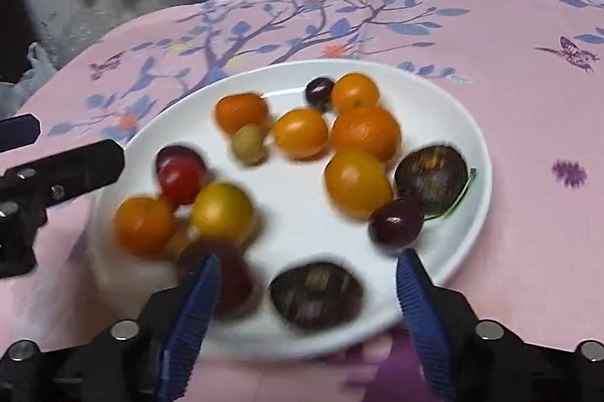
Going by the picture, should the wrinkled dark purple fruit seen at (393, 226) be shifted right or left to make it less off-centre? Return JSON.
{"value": "left"}
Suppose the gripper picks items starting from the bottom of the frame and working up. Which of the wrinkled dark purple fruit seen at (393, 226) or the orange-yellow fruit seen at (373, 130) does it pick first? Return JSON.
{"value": "the wrinkled dark purple fruit"}
